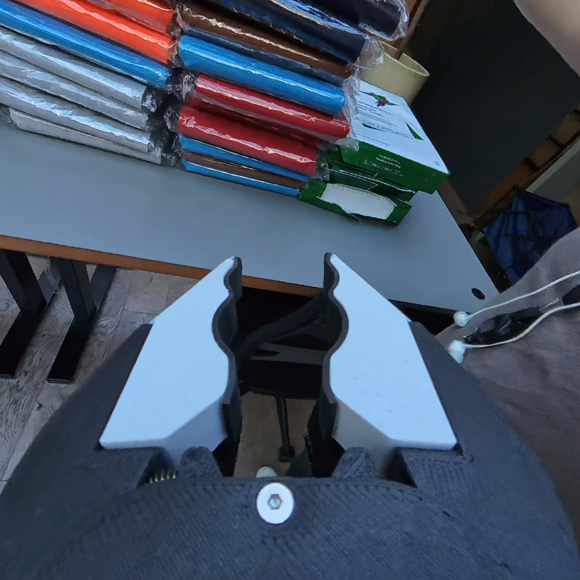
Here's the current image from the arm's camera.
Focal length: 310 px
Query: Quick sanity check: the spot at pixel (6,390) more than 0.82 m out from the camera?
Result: yes
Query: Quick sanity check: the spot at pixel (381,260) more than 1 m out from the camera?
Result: no
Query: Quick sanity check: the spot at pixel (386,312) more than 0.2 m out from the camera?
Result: no
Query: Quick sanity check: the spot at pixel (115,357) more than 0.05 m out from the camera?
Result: yes
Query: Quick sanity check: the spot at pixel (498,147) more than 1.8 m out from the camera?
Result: yes
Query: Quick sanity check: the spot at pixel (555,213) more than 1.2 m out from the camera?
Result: yes
